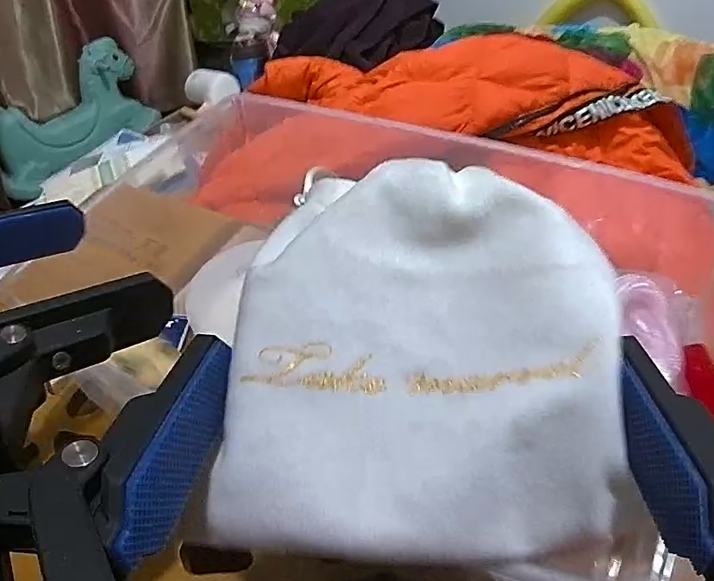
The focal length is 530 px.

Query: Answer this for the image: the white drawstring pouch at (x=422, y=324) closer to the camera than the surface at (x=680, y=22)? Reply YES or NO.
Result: YES
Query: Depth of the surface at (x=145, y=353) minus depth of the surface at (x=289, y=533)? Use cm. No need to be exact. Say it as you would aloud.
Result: Thirteen centimetres
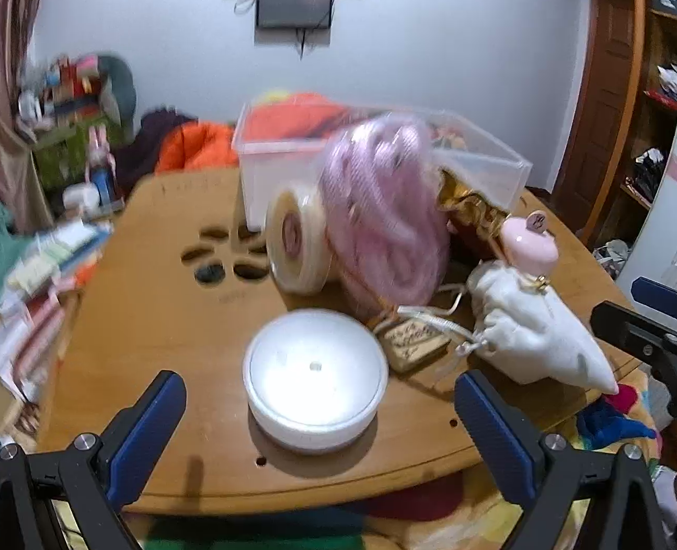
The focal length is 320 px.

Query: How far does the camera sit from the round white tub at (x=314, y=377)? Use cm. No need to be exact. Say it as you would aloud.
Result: Thirteen centimetres
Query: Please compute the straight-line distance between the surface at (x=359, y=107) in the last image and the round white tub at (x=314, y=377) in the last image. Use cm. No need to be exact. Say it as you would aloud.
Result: Thirty-one centimetres
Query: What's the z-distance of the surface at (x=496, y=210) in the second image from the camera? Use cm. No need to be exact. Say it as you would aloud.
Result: Sixteen centimetres
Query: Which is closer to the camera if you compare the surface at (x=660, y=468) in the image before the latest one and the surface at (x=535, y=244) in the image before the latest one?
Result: The surface at (x=660, y=468) in the image before the latest one
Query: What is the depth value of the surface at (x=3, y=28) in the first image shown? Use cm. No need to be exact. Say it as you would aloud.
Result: One hundred thirty centimetres
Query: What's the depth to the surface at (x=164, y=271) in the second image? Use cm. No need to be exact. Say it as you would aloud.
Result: Twenty-one centimetres
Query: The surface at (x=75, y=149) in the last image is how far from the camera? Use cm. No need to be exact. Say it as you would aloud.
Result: One hundred twelve centimetres
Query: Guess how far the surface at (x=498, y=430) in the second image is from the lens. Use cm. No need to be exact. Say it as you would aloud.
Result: Seven centimetres
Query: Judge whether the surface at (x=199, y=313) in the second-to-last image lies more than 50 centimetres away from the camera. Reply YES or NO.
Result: NO
